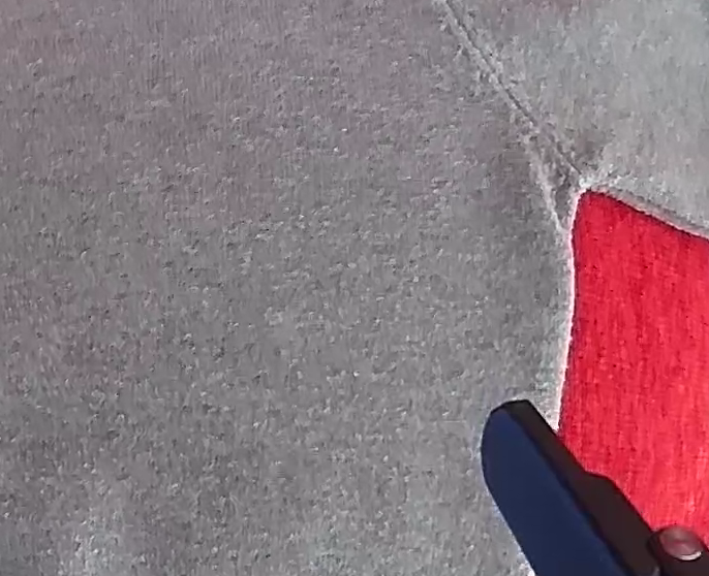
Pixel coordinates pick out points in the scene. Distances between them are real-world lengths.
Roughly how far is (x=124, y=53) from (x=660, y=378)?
21.3 centimetres

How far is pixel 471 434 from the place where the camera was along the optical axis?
0.608ft

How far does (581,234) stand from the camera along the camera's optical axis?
0.203m

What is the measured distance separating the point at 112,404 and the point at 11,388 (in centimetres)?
3.1

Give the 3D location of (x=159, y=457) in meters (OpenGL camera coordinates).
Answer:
(-0.054, -0.049, -0.172)

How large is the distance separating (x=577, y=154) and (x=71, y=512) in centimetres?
19.1

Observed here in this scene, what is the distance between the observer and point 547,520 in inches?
3.64

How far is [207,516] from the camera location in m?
0.172

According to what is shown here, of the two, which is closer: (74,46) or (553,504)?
(553,504)

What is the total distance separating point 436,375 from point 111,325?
9.5 cm

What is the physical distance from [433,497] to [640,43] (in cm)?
17.1

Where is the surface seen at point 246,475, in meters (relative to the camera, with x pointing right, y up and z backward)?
(-0.029, -0.054, -0.175)

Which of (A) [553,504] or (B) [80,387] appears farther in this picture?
(B) [80,387]

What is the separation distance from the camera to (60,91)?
0.592ft

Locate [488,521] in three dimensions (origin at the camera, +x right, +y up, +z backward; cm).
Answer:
(4.3, -7.1, -18.5)

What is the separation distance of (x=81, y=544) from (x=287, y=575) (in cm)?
6.1

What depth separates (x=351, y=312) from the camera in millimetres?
183

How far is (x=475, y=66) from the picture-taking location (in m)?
0.196

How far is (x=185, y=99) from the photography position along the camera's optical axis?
0.606 ft

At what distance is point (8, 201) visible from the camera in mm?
174

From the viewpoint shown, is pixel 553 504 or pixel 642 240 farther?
pixel 642 240
